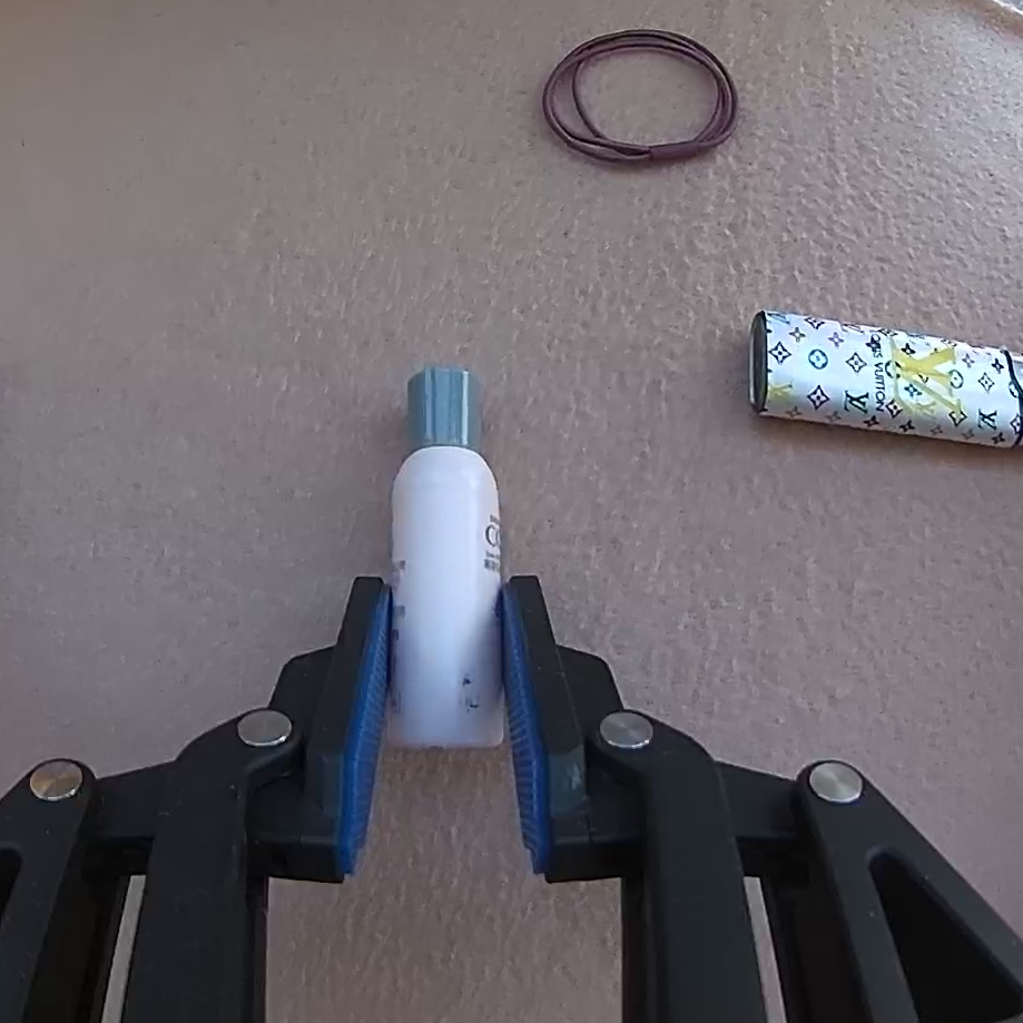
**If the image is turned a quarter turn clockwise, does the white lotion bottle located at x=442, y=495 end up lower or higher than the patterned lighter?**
higher

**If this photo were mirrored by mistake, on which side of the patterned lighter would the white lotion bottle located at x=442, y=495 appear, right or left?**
right

